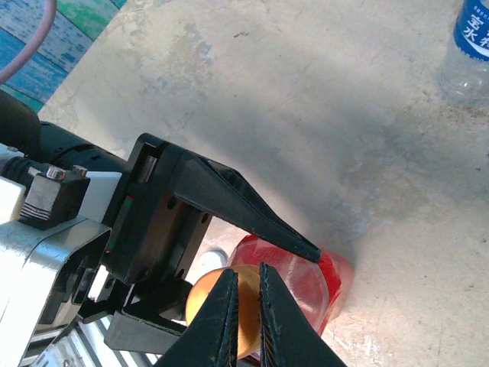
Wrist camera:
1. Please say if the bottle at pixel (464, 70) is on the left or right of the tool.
right
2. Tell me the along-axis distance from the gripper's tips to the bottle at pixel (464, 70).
20.5 centimeters
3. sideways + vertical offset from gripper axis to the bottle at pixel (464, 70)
right 18.6 centimeters, up 3.9 centimeters
